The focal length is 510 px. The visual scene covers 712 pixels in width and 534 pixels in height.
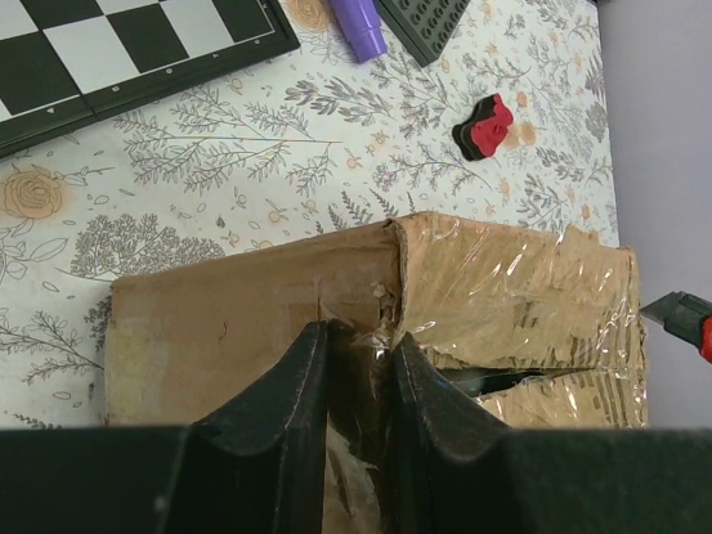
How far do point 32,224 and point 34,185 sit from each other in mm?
21

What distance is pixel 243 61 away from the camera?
0.342 metres

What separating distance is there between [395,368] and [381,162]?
0.341 metres

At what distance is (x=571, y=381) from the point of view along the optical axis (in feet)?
0.661

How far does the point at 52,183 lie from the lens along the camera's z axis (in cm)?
28.2

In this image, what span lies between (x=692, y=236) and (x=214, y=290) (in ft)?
2.269

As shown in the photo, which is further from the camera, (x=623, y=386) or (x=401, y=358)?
(x=623, y=386)

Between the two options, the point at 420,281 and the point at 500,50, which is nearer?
the point at 420,281

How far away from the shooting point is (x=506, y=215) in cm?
53.6

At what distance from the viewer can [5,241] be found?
266 millimetres

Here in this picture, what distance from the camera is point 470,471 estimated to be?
0.125ft

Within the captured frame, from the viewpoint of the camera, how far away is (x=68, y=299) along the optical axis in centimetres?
28.0

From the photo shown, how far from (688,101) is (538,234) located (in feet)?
2.175

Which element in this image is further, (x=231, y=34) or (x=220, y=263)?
(x=231, y=34)

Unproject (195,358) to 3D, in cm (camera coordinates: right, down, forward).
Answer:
(-6.1, 3.5, 19.3)

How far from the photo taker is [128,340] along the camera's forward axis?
0.800ft

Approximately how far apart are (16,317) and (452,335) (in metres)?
0.236

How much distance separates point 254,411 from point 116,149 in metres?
0.270

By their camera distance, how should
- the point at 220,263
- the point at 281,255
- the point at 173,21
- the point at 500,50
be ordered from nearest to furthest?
the point at 281,255 < the point at 220,263 < the point at 173,21 < the point at 500,50

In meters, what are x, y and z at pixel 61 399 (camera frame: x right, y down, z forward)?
(-0.159, 0.072, 0.272)

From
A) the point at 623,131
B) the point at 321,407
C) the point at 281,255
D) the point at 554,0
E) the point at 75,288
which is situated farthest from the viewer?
the point at 623,131

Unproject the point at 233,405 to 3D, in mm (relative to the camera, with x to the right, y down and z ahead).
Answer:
(-21, 24, 87)

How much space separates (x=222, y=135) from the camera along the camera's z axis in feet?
1.140
